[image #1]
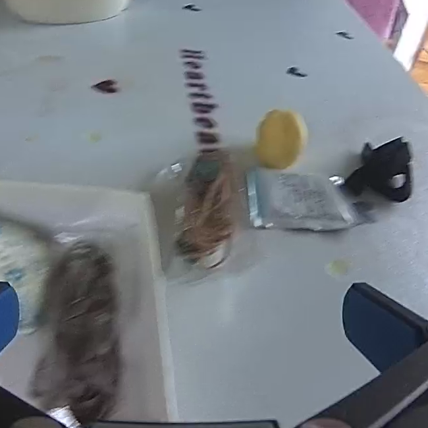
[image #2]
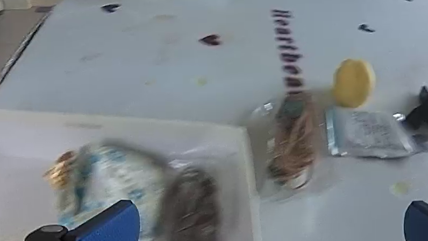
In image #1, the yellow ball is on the right.
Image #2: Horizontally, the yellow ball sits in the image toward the right.
